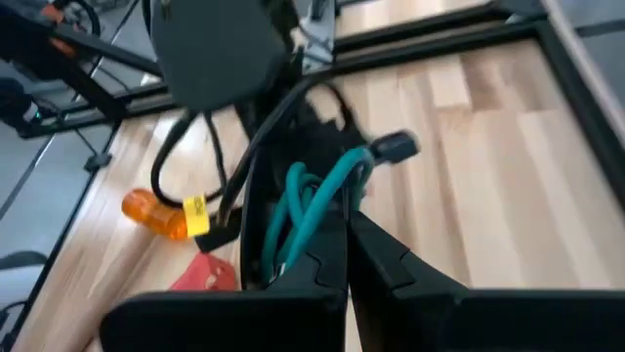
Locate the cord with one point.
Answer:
(317, 199)

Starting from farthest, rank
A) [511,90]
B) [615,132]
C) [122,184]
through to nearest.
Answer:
[122,184] → [511,90] → [615,132]

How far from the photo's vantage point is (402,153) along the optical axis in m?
0.242

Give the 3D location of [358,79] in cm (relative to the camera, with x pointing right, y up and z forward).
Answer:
(7.5, 14.7, 49.6)

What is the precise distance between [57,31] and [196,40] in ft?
1.570

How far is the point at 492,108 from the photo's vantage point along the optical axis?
396 millimetres

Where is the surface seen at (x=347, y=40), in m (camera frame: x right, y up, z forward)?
(0.060, 0.217, 0.518)

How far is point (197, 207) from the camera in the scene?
21.7cm

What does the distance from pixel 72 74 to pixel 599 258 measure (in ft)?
2.495

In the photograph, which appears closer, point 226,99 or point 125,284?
point 226,99

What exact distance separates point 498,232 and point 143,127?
601mm

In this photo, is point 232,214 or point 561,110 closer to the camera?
point 232,214

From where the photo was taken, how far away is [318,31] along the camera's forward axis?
553 mm

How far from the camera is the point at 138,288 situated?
1.358 feet

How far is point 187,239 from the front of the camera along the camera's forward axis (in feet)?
1.416

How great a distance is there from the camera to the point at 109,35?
9.157ft

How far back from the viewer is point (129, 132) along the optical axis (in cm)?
60.7

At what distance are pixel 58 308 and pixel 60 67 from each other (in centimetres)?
38.3
